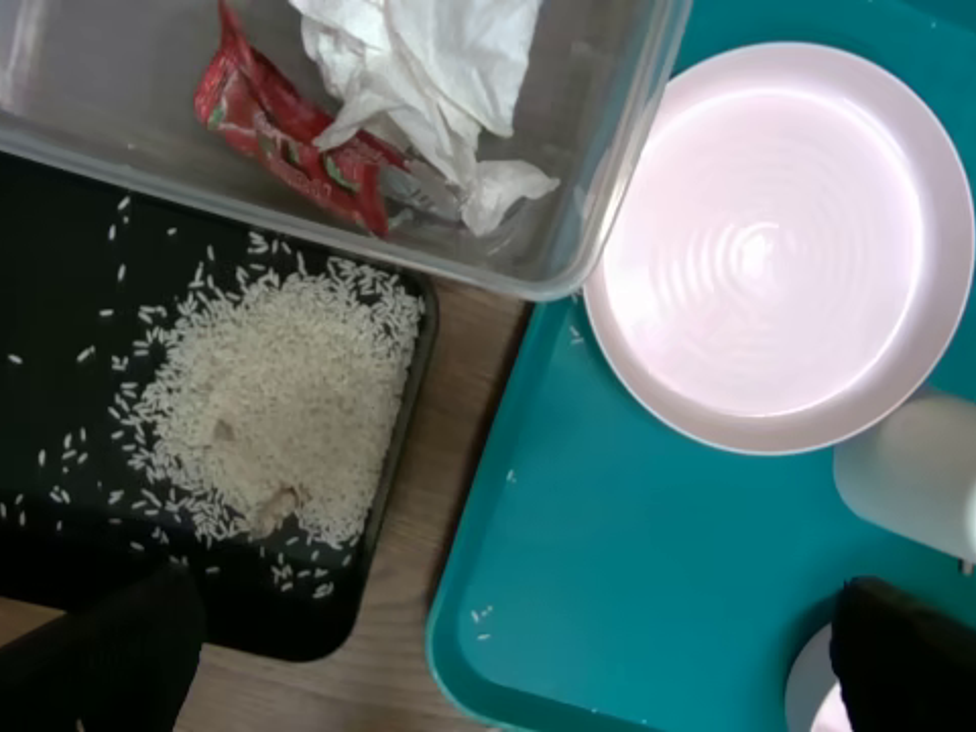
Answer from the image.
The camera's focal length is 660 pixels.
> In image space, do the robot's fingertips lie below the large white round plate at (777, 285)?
Yes.
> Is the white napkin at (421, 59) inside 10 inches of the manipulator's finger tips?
yes
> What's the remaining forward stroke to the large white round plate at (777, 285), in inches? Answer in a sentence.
The remaining forward travel before the fingers are even with the large white round plate is 9.3 inches.
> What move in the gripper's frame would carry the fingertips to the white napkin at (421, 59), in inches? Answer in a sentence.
In gripper coordinates, the offset from the fingertips to the white napkin at (421, 59) is 1.5 inches left, 2.6 inches up and 8.1 inches forward.
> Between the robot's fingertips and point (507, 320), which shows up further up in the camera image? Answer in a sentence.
Point (507, 320) is further up in the camera image.
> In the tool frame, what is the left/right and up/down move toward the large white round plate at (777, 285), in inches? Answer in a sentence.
In the gripper's frame, pointing the fingers straight at the large white round plate at (777, 285) calls for a shift of 4.9 inches right and 1.3 inches down.
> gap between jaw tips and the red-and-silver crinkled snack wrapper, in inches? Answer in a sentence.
The straight-line distance between the gripper tips and the red-and-silver crinkled snack wrapper is 9.2 inches.
